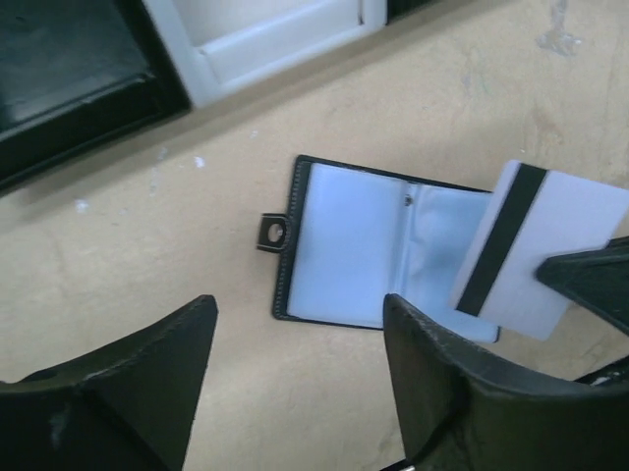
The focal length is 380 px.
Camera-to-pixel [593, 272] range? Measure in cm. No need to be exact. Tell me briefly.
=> 17 cm or so.
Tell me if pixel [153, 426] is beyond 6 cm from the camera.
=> Yep
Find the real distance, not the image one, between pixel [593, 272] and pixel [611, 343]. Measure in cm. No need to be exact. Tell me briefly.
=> Somewhere around 17 cm.
